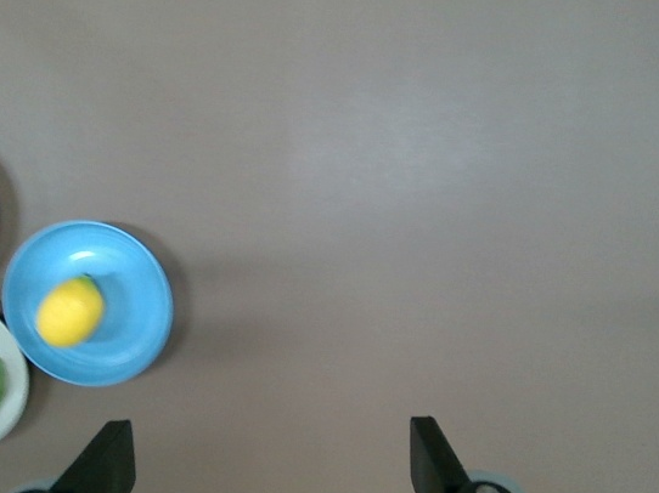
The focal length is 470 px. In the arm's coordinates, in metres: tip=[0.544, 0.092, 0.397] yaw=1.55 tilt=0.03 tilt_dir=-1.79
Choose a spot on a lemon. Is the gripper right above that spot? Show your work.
Lemon: pixel (71, 311)
Going straight down, the gripper lands at: (303, 265)
Error right in the picture ~ -0.252 m
Error up in the picture ~ -0.038 m
Picture right, in the arm's axes = (cos(yaw), sin(yaw)) = (cos(1.55), sin(1.55)) = (0.021, 1.000)
Picture up, in the arm's axes = (-sin(yaw), cos(yaw)) = (-1.000, 0.021)
Move = error right * picture right + error up * picture up = -0.252 * (0.021, 1.000) + (-0.038) * (-1.000, 0.021) = (0.033, -0.253) m
New position = tip + move = (0.544, 0.092) + (0.033, -0.253) = (0.577, -0.161) m
Length of the move = sqrt(0.033**2 + (-0.253)**2) = 0.255 m
Lined up (within 0.02 m)? 0.255 >= 0.02, so no
